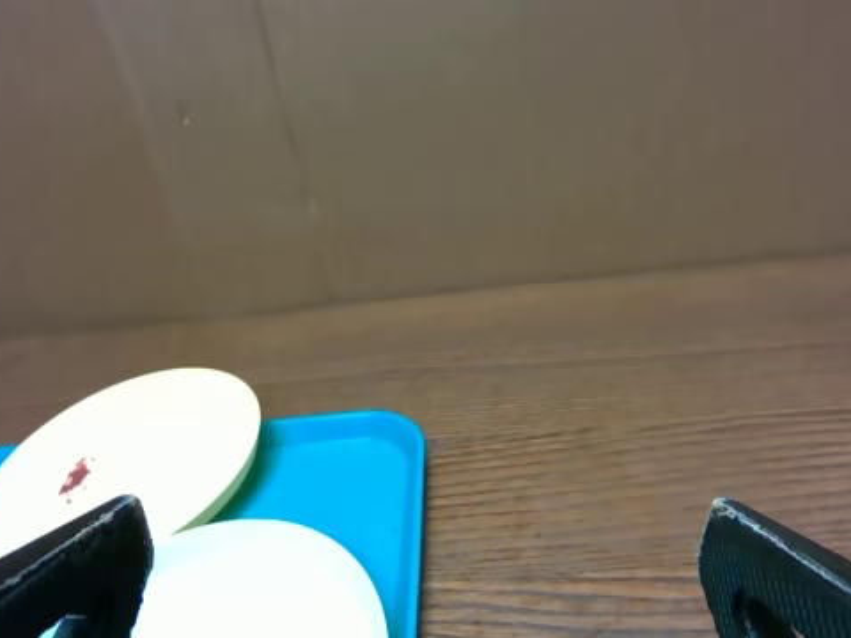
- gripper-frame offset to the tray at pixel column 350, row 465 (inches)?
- The hand-frame displacement from the fingertips to the tray at pixel column 350, row 465 is 2.0 in to the left, 7.1 in down and 9.4 in forward.
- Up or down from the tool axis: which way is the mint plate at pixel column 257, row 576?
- In gripper coordinates, the vertical direction toward the mint plate at pixel column 257, row 576 is down.
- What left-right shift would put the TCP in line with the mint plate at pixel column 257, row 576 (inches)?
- 3.4 in to the left.
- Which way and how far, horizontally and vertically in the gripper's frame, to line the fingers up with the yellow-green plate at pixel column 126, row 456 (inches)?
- It's 8.7 in to the left and 7.8 in down in the gripper's frame.
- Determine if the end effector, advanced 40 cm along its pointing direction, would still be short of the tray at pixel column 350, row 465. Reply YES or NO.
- NO
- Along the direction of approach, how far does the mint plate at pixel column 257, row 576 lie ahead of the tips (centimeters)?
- Close to 14.6 cm.
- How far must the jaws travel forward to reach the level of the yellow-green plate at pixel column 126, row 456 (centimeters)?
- It's 26.8 cm.
